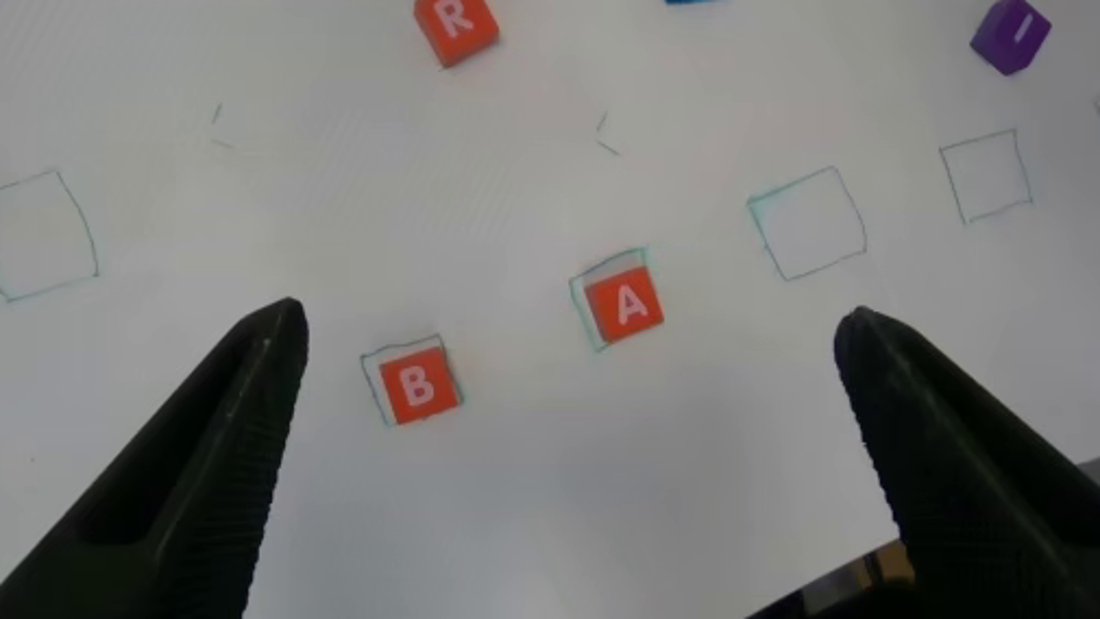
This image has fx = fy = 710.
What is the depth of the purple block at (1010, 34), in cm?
39.7
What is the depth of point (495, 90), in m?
0.346
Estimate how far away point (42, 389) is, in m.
0.312
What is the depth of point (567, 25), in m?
0.352
